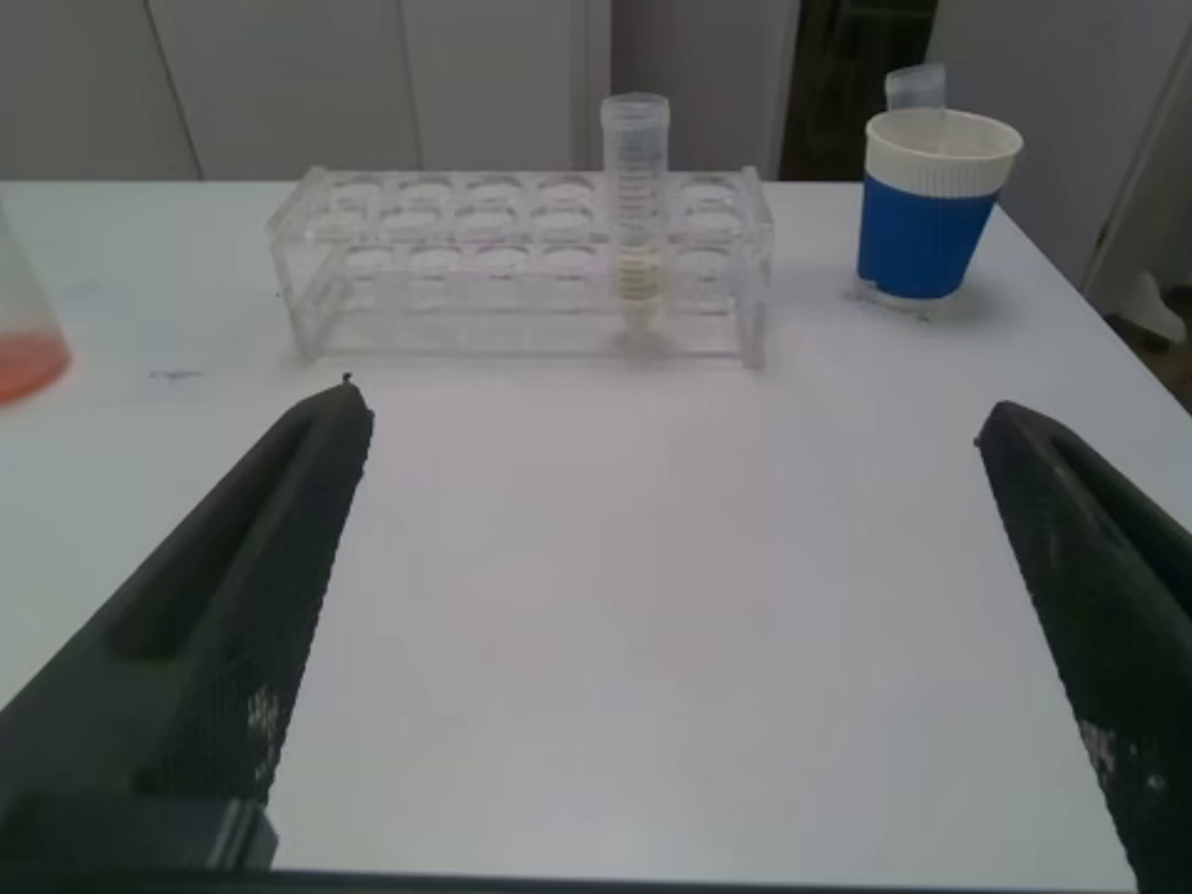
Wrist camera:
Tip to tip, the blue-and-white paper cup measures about 103 mm.
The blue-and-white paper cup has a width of 62 mm.
